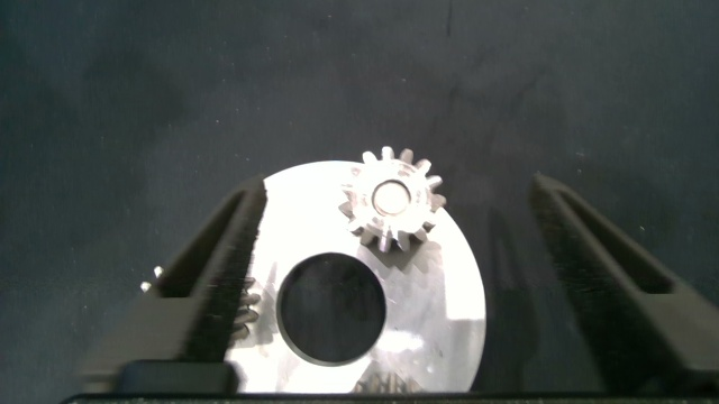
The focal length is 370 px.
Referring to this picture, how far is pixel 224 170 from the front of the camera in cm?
18.6

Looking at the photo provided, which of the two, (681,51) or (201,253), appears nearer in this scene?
(201,253)

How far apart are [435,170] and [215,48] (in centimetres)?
13.6

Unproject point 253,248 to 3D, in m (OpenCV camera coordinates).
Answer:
(-0.033, 0.014, 0.107)

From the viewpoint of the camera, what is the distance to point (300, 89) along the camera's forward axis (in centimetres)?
18.9

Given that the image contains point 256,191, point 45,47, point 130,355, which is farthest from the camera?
point 45,47

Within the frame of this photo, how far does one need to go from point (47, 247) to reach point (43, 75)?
98mm

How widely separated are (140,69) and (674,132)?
0.27 metres

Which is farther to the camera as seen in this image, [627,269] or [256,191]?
[256,191]

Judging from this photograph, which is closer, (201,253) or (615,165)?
(201,253)

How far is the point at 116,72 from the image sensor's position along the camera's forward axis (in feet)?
0.66

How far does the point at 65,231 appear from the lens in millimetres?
188

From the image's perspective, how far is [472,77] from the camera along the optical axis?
0.18 metres

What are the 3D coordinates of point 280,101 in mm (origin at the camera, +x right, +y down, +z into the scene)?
(-44, -53, 189)

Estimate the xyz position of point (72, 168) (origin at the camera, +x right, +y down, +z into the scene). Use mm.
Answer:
(-156, -18, 193)

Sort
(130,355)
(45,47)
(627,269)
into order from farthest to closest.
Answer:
(45,47)
(627,269)
(130,355)

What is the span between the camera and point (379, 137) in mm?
181

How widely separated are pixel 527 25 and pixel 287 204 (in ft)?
0.49

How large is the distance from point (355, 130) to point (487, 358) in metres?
0.12

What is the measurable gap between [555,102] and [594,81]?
2.2 centimetres

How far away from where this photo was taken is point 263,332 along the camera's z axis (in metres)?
0.16

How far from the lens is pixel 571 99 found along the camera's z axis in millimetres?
176

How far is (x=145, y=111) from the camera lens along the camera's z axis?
0.20 m
